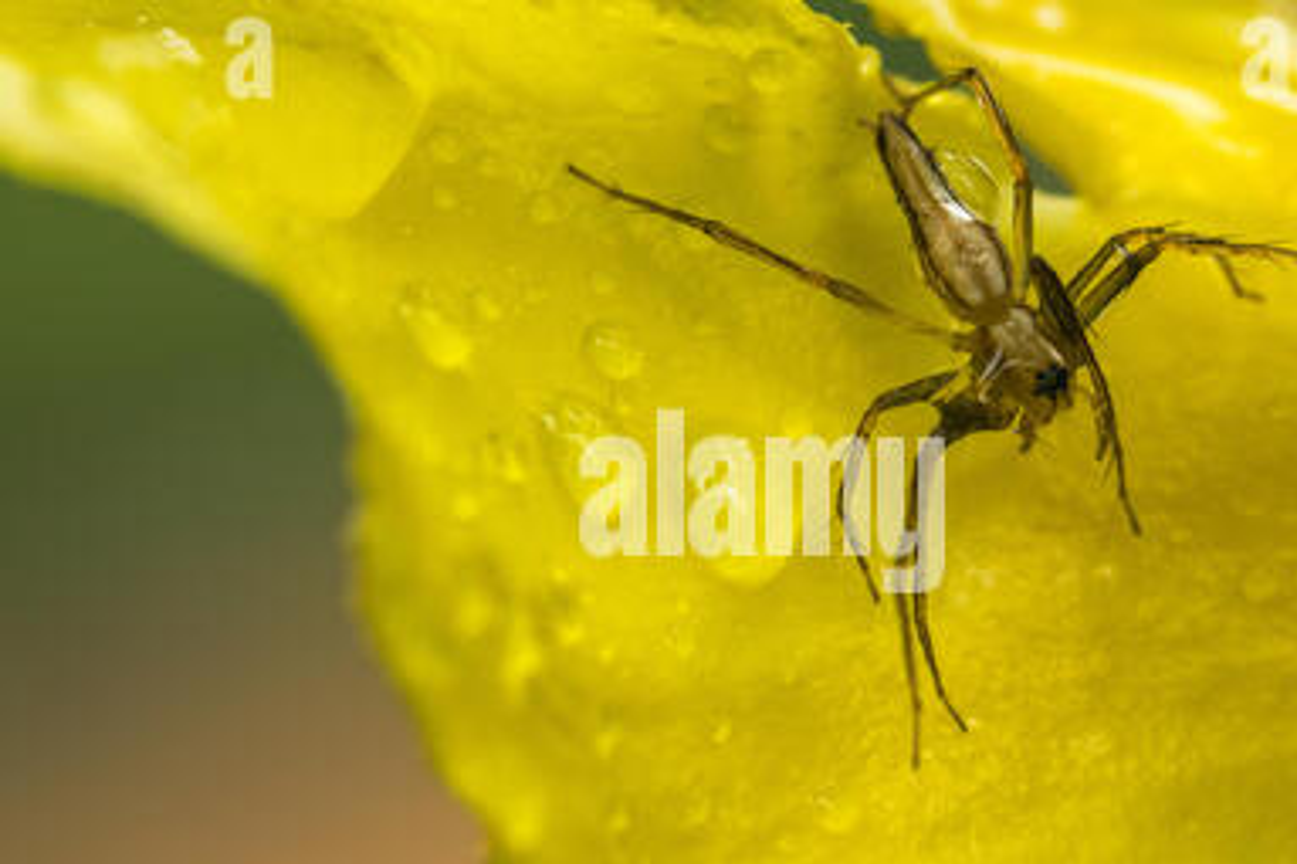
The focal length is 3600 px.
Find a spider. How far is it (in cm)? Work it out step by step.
Pixel: (1000, 326)
Edges: (919, 760), (987, 83)
Apparent span = sqrt((987 - 919)^2 + (760 - 83)^2) = 680 px
Physical span: about 1.6 cm
Distance = focal length * physical span / apparent span = 3600 * 1.6 / 680 = 8.5 cm
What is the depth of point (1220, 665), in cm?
7.4
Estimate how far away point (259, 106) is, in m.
0.07
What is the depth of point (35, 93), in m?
0.06
